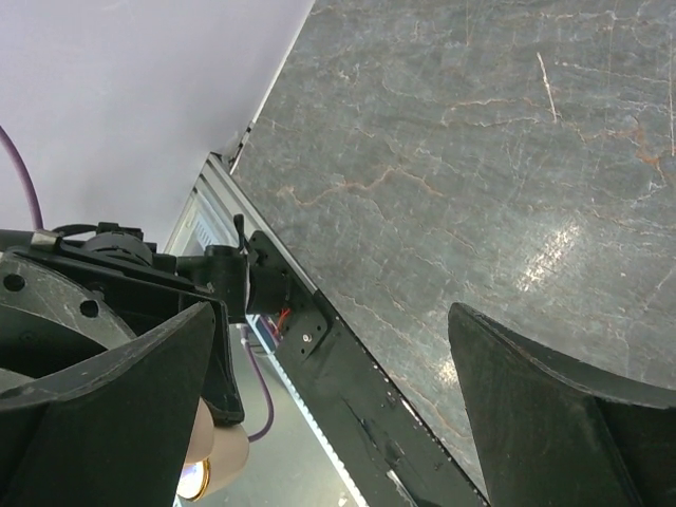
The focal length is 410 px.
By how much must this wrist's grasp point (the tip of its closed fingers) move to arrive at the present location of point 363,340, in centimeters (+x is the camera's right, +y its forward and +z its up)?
(3.3, 31.6, -7.6)

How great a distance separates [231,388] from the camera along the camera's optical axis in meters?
0.177

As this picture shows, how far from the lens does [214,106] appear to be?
2.215 ft

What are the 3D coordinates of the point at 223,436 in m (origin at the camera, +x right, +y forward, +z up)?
(-0.042, 0.153, -0.068)

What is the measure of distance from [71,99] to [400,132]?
0.451 m

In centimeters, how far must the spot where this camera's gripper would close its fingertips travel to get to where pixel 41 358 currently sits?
14.8

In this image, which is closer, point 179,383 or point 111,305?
point 179,383

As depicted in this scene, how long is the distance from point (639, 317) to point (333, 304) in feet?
0.995

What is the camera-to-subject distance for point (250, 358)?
22.98 inches

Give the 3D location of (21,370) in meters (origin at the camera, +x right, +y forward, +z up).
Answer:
(-0.142, 0.185, -0.052)

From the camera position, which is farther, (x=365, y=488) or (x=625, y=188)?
(x=365, y=488)

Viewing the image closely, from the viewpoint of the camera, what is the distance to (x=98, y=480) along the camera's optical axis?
0.076 metres

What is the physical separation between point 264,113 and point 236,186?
0.122 meters

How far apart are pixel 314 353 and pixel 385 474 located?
6.16 inches

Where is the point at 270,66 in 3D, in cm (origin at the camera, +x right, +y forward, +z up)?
(-10.5, 66.1, 30.3)

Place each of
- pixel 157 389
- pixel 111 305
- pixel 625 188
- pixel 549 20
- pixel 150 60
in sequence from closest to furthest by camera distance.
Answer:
pixel 157 389, pixel 111 305, pixel 625 188, pixel 549 20, pixel 150 60

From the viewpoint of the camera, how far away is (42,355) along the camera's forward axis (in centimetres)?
19.4

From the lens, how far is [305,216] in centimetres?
54.8

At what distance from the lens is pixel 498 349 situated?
0.341 feet

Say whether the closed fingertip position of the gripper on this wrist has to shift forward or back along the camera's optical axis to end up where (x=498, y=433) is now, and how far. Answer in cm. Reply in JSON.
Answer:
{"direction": "back", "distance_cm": 4.5}

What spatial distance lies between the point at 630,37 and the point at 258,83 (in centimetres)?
53.2

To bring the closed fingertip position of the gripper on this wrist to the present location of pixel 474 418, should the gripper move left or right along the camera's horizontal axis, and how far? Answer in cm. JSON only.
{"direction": "right", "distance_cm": 4.3}

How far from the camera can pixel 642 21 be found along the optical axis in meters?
0.316

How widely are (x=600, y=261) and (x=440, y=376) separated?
174 mm

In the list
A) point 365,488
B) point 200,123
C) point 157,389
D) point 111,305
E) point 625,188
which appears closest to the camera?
point 157,389

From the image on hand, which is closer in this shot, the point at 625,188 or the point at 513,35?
the point at 625,188

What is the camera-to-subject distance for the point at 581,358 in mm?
322
